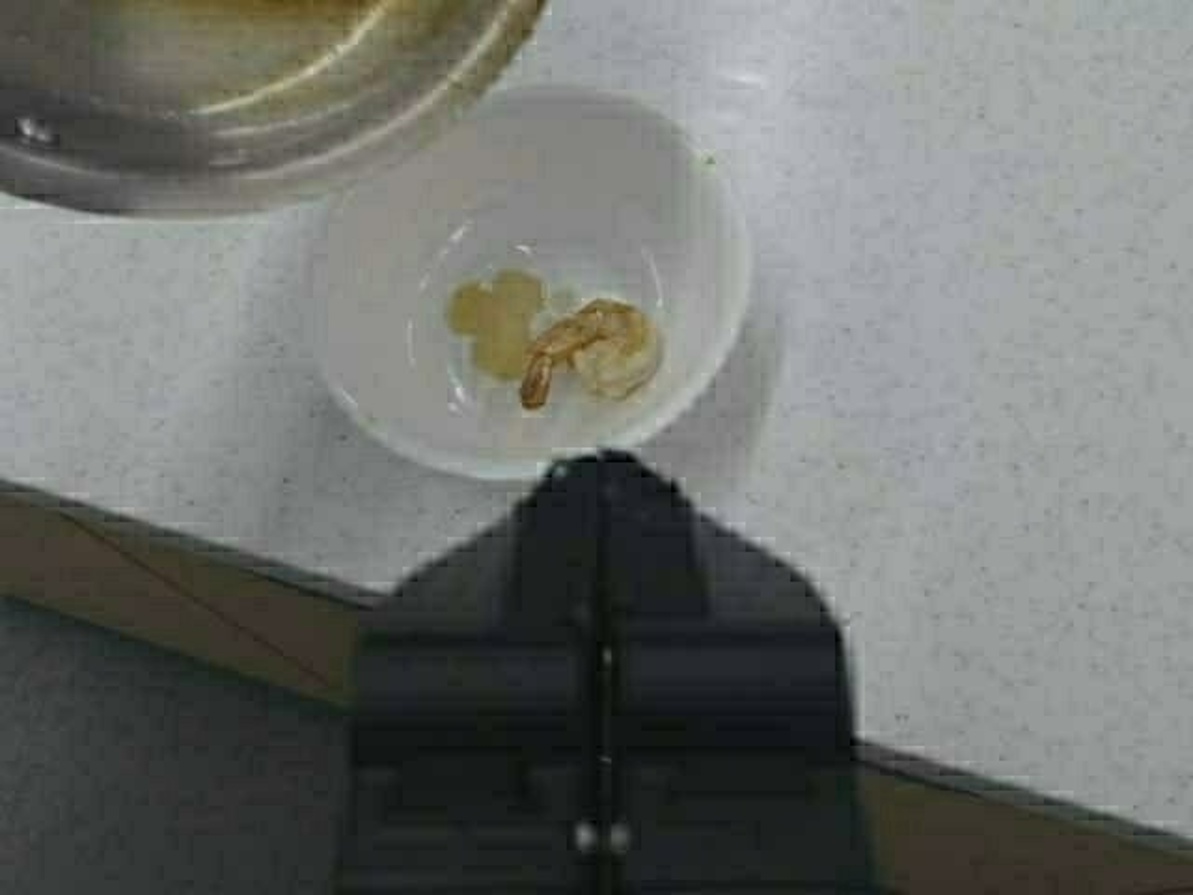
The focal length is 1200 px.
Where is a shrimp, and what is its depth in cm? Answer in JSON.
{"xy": [606, 340], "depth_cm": 38.6}
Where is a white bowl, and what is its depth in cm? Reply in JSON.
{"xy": [569, 185], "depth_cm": 41.0}
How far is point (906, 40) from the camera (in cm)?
43.8
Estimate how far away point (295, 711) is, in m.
1.25
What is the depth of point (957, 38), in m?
0.44
